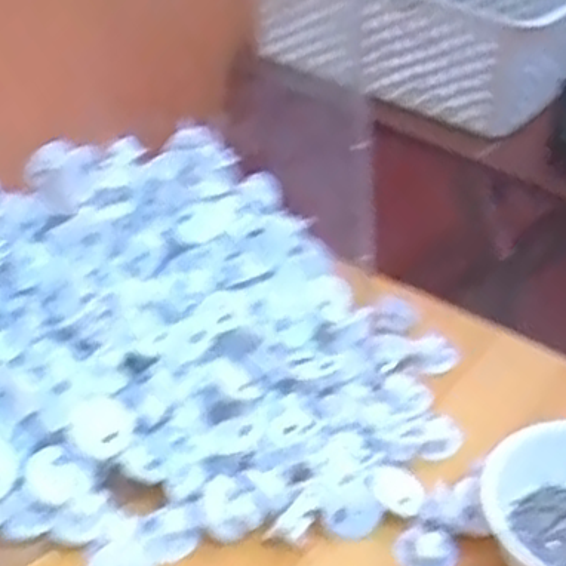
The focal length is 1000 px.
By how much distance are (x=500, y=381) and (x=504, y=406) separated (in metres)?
0.019

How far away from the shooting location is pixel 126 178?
25.13 inches

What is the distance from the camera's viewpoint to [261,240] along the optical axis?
0.638 m

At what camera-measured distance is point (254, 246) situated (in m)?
0.637

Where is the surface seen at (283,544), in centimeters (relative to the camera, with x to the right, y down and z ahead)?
(0.0, 14.0, 53.2)

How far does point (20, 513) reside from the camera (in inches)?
20.75

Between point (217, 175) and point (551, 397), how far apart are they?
0.275m

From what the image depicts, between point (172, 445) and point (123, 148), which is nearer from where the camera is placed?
point (172, 445)

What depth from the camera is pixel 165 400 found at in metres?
0.571

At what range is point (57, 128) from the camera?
87.3 centimetres

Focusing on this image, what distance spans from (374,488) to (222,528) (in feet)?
0.286

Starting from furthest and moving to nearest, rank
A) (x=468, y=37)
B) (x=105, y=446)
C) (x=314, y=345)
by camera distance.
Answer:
(x=468, y=37)
(x=314, y=345)
(x=105, y=446)

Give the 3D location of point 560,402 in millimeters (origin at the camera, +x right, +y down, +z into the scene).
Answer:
(192, 83, 679)

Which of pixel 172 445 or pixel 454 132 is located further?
pixel 454 132

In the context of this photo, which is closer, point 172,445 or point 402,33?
point 172,445

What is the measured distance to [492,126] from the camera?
2.835ft

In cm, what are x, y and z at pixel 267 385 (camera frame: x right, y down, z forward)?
(-0.9, 6.2, 60.0)

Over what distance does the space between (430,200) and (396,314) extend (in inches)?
15.30

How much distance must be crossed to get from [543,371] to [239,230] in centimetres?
23.1

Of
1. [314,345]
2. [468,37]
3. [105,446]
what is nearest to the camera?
[105,446]

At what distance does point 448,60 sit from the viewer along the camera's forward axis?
33.18 inches

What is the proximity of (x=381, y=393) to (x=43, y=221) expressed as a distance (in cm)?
23.1

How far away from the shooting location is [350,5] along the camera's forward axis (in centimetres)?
84.8
